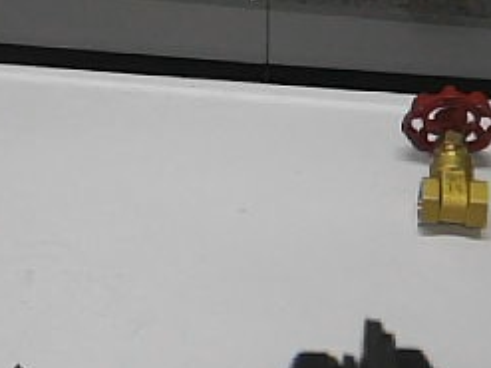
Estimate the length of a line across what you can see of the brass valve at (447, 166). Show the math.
Real size: about 7.2 cm
Edges: (443, 223), (454, 88)
Apparent size = sqrt((454 - 443)^2 + (223 - 88)^2) = 135 px
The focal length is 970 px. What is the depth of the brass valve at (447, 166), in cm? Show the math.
Depth = focal length * real size / apparent size = 970 * 7.2 / 135 = 51.7 cm
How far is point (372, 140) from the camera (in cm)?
55.0
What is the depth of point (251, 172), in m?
0.52
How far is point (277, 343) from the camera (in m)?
0.43
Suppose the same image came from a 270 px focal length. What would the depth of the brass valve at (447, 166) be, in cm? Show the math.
Depth = focal length * real size / apparent size = 270 * 7.2 / 135 = 14.4 cm
